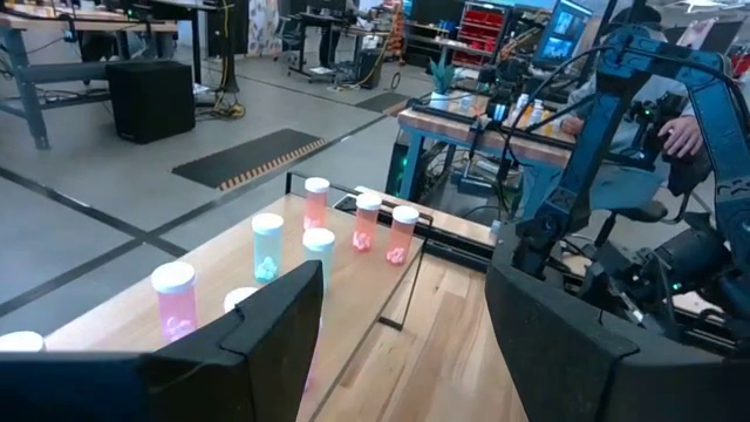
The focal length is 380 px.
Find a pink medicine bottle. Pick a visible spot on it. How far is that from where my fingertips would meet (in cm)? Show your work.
Where the fingertips would meet: pixel (412, 280), depth ≈ 11.0 cm
Pink medicine bottle: pixel (368, 201), depth ≈ 40.8 cm
Ahead = object depth − fingertip depth = 40.8 − 11.0 = 29.8 cm
Right of the fingertips ≈ -2.0 cm
Down from the fingertips ≈ -3.3 cm
Total distance = √(ahead² + right² + down²) = √(29.8² + (-2.0)² + (-3.3)²) = 30.0 cm
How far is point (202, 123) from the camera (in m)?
3.634
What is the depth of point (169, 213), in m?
2.238
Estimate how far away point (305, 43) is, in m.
5.914
